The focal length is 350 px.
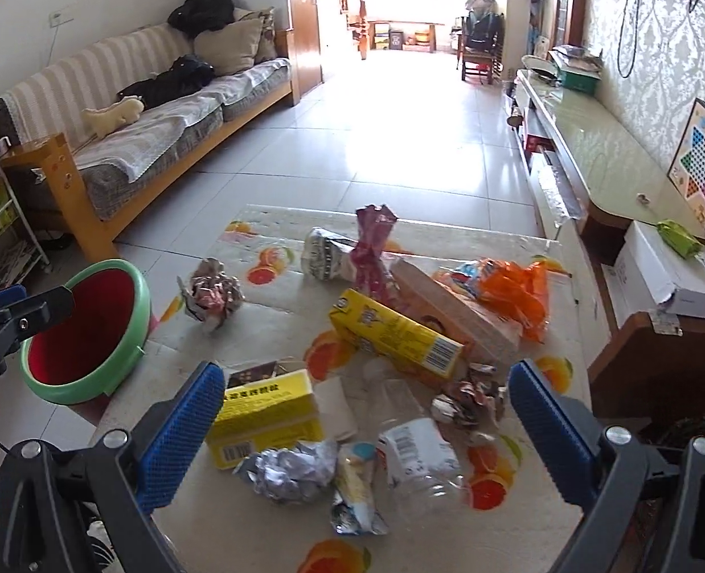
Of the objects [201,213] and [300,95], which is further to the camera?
[300,95]

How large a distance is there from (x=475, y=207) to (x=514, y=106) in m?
1.006

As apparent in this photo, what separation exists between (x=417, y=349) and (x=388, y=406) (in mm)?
58

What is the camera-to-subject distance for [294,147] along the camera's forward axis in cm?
177.6

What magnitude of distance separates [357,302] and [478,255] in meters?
0.222

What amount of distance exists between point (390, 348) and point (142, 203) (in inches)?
50.98

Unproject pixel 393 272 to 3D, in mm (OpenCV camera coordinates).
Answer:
(43, -15, 370)

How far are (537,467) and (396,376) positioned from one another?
0.559 ft

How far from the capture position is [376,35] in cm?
391.7

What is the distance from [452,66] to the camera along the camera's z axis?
125.04 inches

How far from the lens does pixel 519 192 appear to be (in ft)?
4.575

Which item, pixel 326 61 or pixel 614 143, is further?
pixel 326 61

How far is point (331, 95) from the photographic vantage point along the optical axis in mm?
2429

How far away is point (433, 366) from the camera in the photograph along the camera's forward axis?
0.985 ft

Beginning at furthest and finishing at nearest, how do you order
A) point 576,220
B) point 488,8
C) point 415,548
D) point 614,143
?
point 488,8, point 614,143, point 576,220, point 415,548

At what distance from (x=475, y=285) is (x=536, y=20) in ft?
10.510

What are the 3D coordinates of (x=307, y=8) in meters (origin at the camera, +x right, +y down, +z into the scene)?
(-0.382, -2.147, 2.080)

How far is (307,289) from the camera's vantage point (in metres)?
0.449

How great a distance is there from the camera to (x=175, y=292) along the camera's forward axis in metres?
1.067

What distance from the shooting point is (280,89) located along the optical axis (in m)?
2.019

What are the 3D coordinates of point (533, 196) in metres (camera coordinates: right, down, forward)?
(0.737, -0.361, 1.262)

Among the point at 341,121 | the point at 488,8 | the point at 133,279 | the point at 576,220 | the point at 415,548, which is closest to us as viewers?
the point at 415,548

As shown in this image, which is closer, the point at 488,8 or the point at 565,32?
the point at 565,32
